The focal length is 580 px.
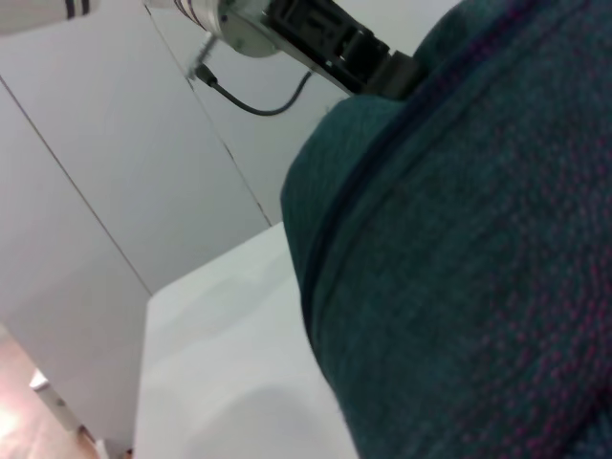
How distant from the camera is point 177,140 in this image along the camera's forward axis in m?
1.47

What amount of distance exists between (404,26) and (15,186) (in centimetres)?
101.2

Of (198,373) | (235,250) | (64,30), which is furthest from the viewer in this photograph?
(64,30)

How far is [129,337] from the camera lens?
1.60 meters

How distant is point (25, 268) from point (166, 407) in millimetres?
1207

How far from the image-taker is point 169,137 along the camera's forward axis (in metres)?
1.47

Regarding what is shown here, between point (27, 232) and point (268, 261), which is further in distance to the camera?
point (27, 232)

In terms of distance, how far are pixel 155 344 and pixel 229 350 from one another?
118 millimetres

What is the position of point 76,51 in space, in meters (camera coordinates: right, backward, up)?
(-0.556, -1.379, 0.427)

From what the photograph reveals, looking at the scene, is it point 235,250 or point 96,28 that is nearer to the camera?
point 235,250

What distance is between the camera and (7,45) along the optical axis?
1352 mm

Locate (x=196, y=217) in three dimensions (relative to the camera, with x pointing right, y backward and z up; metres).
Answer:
(-0.308, -1.536, 0.039)

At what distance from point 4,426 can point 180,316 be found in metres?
2.17

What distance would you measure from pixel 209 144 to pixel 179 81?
16.9 cm

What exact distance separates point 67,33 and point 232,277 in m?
0.99

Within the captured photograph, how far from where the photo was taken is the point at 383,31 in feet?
3.92

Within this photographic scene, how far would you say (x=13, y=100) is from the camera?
1.39 meters

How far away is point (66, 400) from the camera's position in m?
1.64

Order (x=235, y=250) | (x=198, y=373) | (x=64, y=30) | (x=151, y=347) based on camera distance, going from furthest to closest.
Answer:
(x=64, y=30), (x=235, y=250), (x=151, y=347), (x=198, y=373)

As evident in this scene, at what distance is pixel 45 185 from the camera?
57.30 inches

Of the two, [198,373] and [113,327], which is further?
[113,327]

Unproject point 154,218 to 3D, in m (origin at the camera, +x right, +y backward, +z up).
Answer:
(-0.414, -1.520, 0.036)

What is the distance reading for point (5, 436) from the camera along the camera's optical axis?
7.479ft
